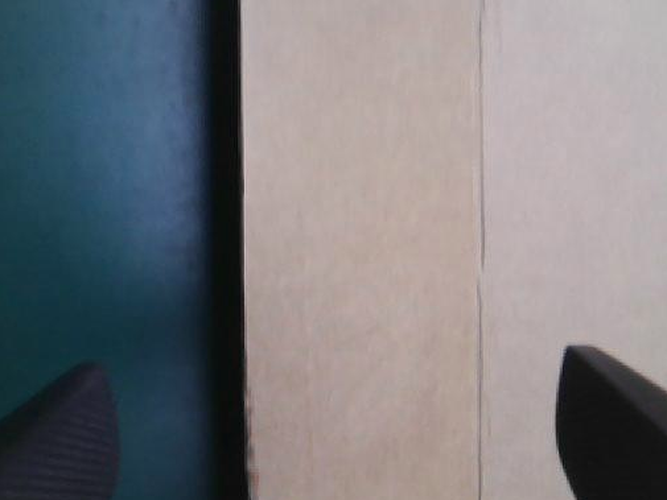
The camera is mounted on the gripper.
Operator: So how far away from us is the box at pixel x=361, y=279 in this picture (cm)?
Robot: About 22.6 cm from the camera.
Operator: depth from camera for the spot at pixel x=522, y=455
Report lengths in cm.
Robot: The spot at pixel x=522, y=455 sits about 25.3 cm away.
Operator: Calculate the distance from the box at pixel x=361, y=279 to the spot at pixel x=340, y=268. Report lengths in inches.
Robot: Looks like 0.3 in.
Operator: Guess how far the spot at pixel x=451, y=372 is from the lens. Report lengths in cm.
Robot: 24.0 cm, roughly.
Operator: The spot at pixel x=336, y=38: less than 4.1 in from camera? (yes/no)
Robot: no
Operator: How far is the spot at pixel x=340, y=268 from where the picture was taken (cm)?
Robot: It's about 22.3 cm away.
